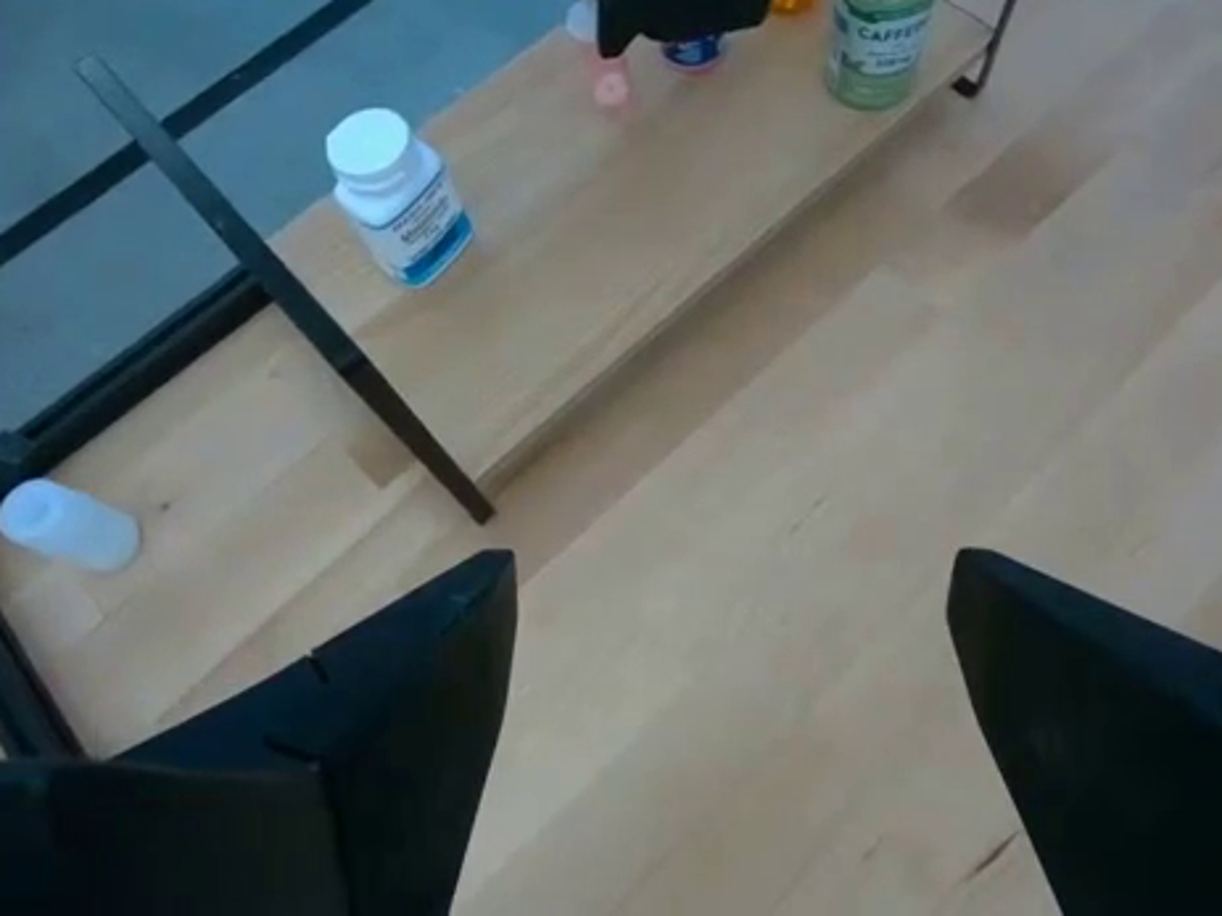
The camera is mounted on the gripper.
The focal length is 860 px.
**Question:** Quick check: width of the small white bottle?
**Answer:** Something like 36 mm.

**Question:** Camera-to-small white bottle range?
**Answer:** 415 mm.

